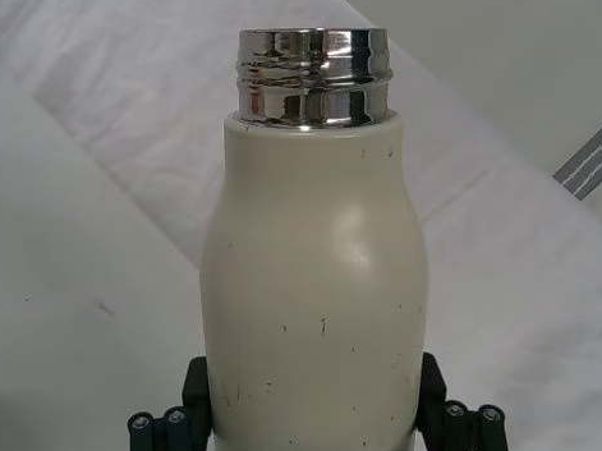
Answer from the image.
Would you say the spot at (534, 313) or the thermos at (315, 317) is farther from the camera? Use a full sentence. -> Ranking the spot at (534, 313) and the thermos at (315, 317) by depth, the farther comes out as the spot at (534, 313).
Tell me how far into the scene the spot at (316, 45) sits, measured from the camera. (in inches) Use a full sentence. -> From the viewpoint of this photo, the spot at (316, 45) is 4 inches away.
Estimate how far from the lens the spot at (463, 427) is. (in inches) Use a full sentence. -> Looking through the camera, the spot at (463, 427) is about 6 inches away.
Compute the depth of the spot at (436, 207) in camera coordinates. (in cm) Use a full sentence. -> The camera is separated from the spot at (436, 207) by 52 centimeters.
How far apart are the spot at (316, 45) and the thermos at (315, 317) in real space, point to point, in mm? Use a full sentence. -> Going straight from the spot at (316, 45) to the thermos at (315, 317) covers 63 millimeters.
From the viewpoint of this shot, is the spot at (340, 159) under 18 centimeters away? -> yes
